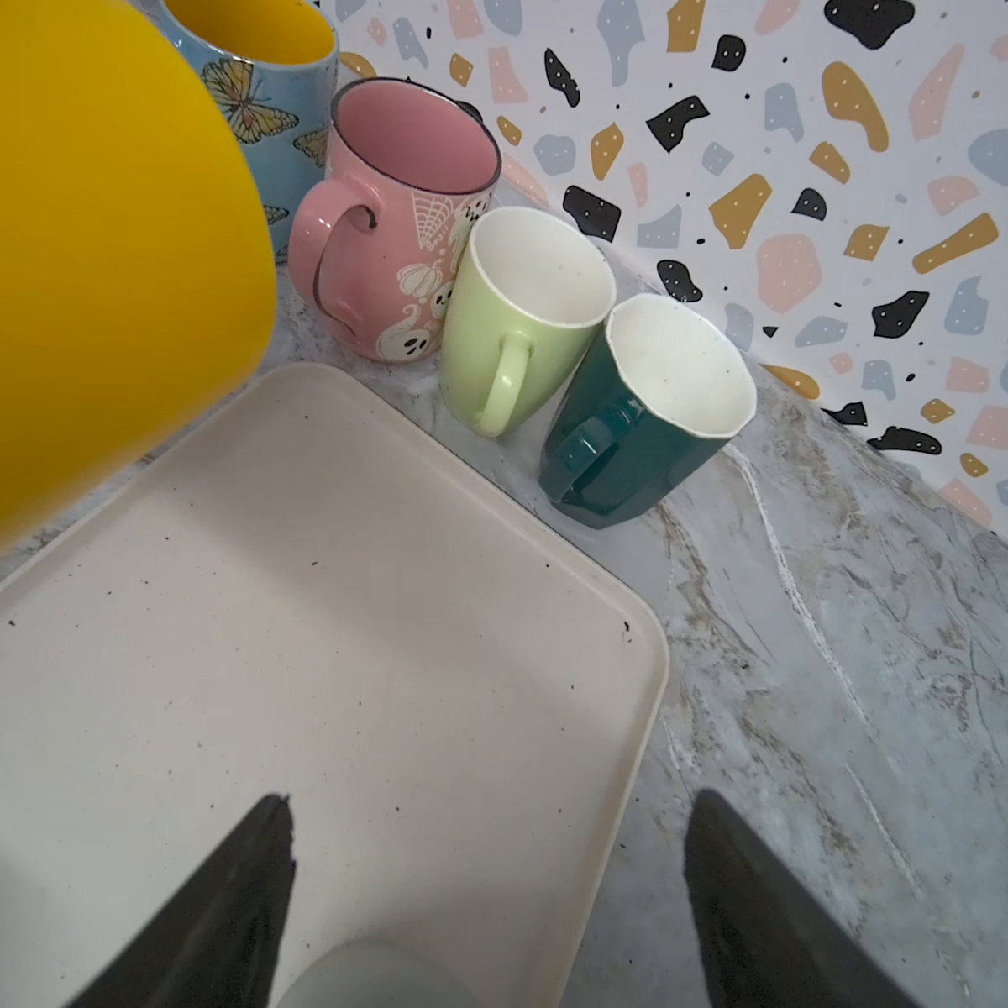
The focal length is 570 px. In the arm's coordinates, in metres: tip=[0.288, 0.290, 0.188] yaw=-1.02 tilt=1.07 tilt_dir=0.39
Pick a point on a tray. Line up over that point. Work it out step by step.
Tray: pixel (311, 621)
Spot straight below the gripper: (365, 865)
Offset right in the picture ≈ -0.036 m
Offset up in the picture ≈ 0.092 m
Picture right, in the arm's axes = (cos(yaw), sin(yaw)) = (cos(-1.02), sin(-1.02)) = (0.523, -0.852)
Picture up, in the arm's axes = (-sin(yaw), cos(yaw)) = (0.852, 0.523)
Move = offset right · picture right + offset up · picture up = -0.036 · (0.523, -0.852) + 0.092 · (0.852, 0.523) = (0.060, 0.079) m
Goal = tip + move = (0.288, 0.290) + (0.060, 0.079) = (0.348, 0.369) m
Length of the move = √(0.060² + 0.079²) = 0.099 m
Already lined up (within 0.02 m)? 0.099 ≥ 0.02, so no
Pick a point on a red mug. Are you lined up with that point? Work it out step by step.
Red mug: pixel (389, 215)
Spot straight below the gripper: (365, 865)
Offset right in the picture ≈ -0.028 m (as if seen from straight overhead; perspective puts the point's pixel right of the landing spot)
Offset up in the picture ≈ 0.246 m
Picture right, in the arm's axes = (cos(yaw), sin(yaw)) = (cos(-1.02), sin(-1.02)) = (0.523, -0.852)
Picture up, in the arm's axes = (-sin(yaw), cos(yaw)) = (0.852, 0.523)
Move = offset right · picture right + offset up · picture up = -0.028 · (0.523, -0.852) + 0.246 · (0.852, 0.523) = (0.195, 0.153) m
Goal = tip + move = (0.288, 0.290) + (0.195, 0.153) = (0.483, 0.443) m
Length of the move = √(0.195² + 0.153²) = 0.248 m
Lined up (within 0.02 m)? 0.248 ≥ 0.02, so no
